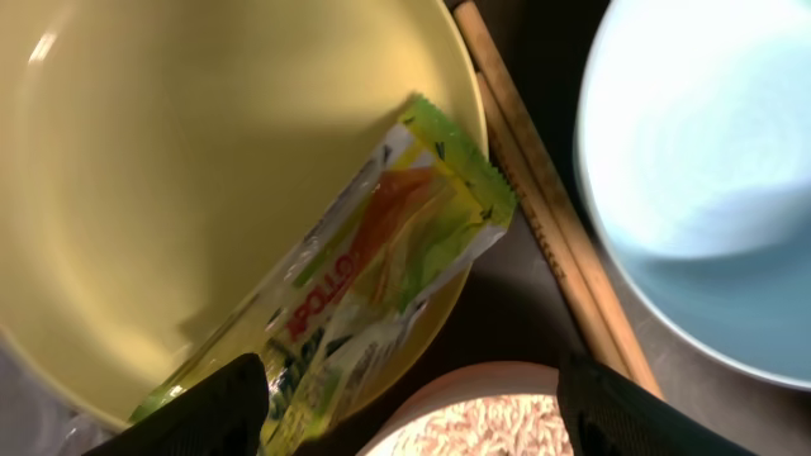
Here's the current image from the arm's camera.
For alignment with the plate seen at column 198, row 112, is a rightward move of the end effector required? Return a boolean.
False
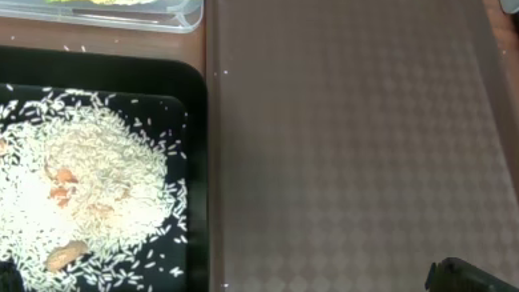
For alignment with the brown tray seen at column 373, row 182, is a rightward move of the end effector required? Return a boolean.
True
